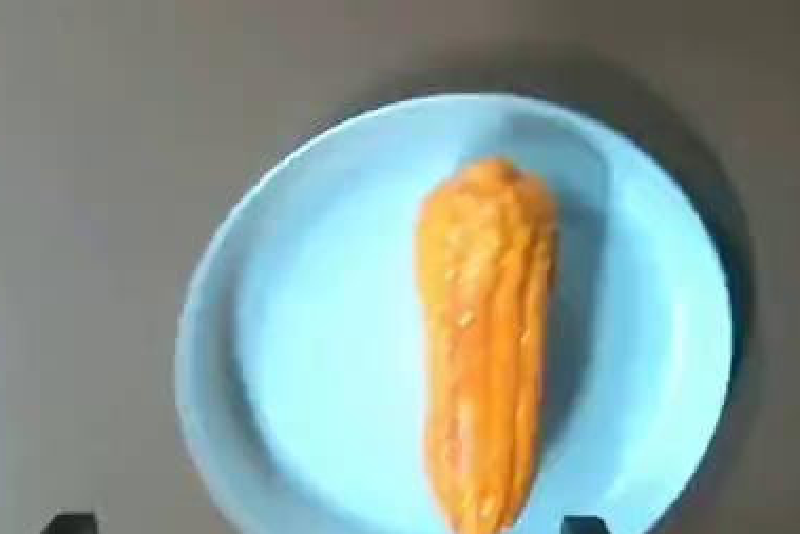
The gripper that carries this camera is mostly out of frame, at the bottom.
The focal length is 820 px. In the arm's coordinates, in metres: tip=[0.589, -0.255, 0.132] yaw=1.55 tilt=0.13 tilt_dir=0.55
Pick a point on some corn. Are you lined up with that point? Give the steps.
Corn: pixel (484, 342)
Spot straight below the gripper: (330, 316)
Offset right in the image ≈ 0.046 m
Offset up in the image ≈ 0.003 m
Image right, in the arm's axes = (cos(yaw), sin(yaw)) = (cos(1.55), sin(1.55)) = (0.021, 1.000)
Image up, in the arm's axes = (-sin(yaw), cos(yaw)) = (-1.000, 0.021)
Move = offset right × image right + offset up × image up = 0.046 × (0.021, 1.000) + 0.003 × (-1.000, 0.021) = (-0.002, 0.046) m
New position = tip + move = (0.589, -0.255) + (-0.002, 0.046) = (0.587, -0.209) m
Length of the move = √((-0.002)² + 0.046²) = 0.046 m
Lined up (within 0.02 m)? 0.046 ≥ 0.02, so no
